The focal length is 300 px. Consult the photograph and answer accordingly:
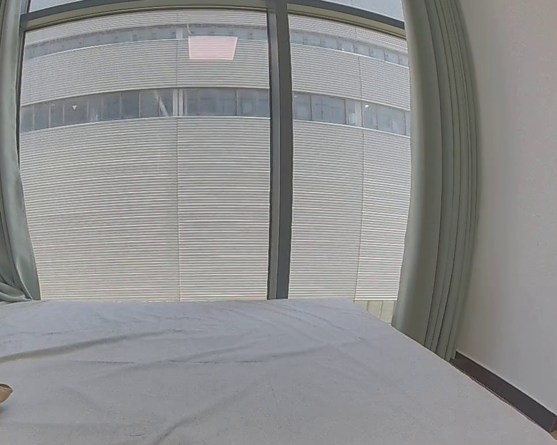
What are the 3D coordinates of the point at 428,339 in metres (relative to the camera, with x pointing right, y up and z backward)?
(0.910, -0.624, -1.634)

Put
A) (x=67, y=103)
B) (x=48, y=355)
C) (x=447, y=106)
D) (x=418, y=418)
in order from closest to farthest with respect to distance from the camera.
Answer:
(x=418, y=418)
(x=48, y=355)
(x=67, y=103)
(x=447, y=106)

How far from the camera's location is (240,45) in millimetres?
1644

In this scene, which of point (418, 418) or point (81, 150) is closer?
point (418, 418)

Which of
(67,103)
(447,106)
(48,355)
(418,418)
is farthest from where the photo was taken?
(447,106)

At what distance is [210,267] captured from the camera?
1.572 m

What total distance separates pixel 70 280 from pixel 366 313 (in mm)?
1521

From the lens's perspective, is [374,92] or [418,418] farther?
[374,92]

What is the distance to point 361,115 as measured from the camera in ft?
5.648

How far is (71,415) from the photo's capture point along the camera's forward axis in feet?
1.346

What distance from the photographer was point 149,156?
1490 mm

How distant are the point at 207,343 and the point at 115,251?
0.882m

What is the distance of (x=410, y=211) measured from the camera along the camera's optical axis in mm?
1660

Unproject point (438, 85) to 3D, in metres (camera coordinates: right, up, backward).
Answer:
(0.923, 0.802, -1.668)

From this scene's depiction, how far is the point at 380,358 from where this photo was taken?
839 mm

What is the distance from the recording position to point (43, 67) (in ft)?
4.373

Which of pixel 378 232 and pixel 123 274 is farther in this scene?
pixel 378 232

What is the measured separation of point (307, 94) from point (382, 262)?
99.1cm

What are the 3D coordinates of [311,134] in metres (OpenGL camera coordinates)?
(0.180, 0.461, -1.640)

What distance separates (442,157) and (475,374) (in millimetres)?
1239

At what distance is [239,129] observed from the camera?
163.0 centimetres

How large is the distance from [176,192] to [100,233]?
456 millimetres

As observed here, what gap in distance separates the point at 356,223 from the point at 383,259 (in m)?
0.266
